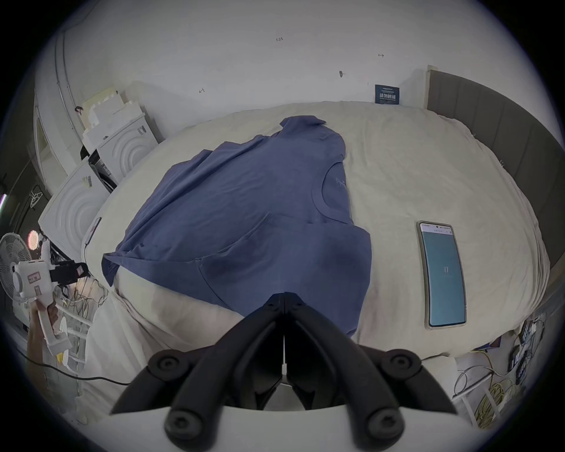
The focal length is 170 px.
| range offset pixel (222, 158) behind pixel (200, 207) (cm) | 9.3 |
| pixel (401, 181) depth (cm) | 27.1 |
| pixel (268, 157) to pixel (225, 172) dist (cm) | 11.4 |
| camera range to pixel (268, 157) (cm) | 39.3 |
